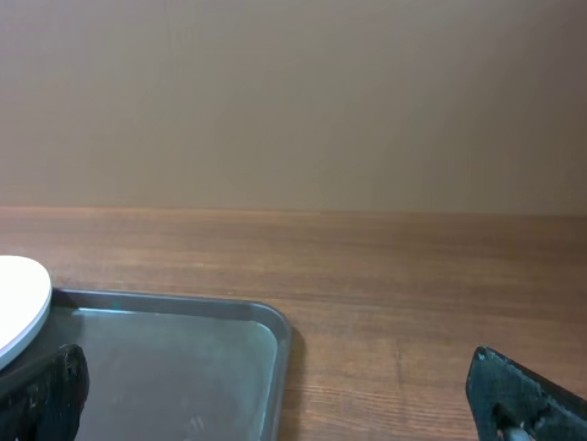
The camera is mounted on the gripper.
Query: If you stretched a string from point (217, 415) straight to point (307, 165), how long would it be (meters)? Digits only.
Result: 0.390
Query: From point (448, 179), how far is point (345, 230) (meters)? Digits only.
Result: 0.174
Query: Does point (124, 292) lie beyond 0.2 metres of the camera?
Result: Yes.
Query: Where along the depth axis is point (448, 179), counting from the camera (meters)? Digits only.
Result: 0.596
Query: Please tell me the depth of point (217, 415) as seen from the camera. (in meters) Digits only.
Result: 0.295
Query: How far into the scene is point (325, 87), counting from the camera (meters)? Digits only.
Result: 0.549
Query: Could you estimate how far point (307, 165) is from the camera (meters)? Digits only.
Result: 0.601
